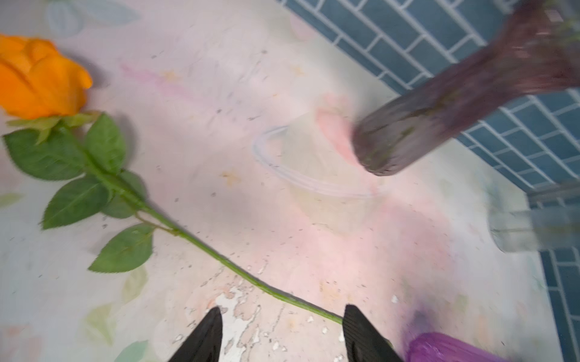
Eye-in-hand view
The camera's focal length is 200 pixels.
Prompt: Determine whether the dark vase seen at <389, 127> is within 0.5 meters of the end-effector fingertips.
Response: Yep.

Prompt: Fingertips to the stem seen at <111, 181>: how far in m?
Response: 0.196

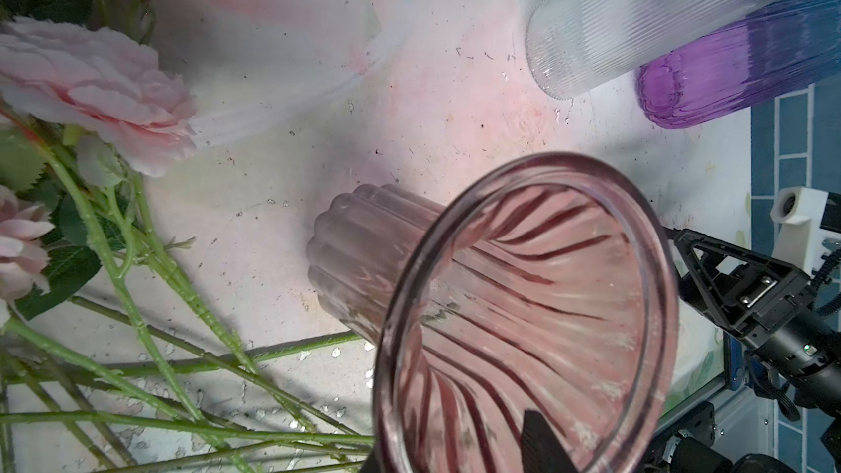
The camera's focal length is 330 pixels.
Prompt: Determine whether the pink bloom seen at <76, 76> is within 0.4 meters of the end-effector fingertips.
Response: Yep.

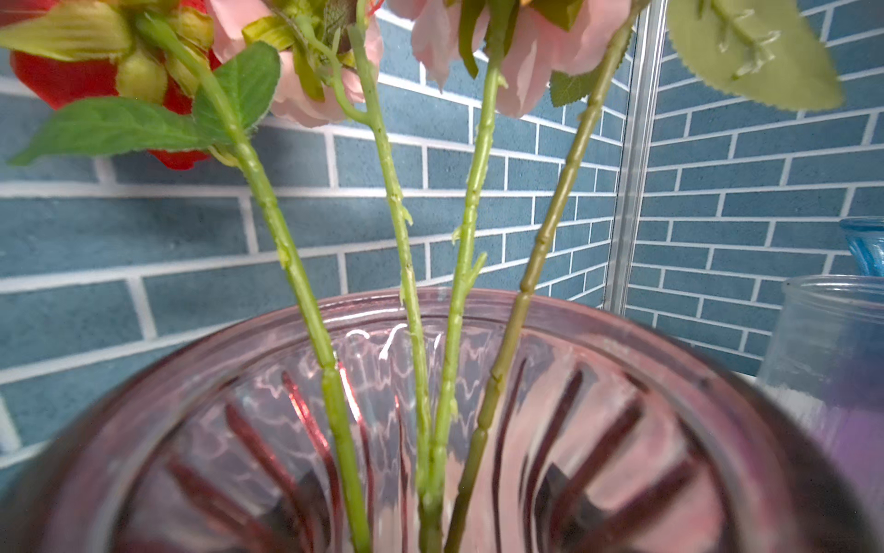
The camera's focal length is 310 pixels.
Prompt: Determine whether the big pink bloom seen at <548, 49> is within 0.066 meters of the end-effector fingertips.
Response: Nope.

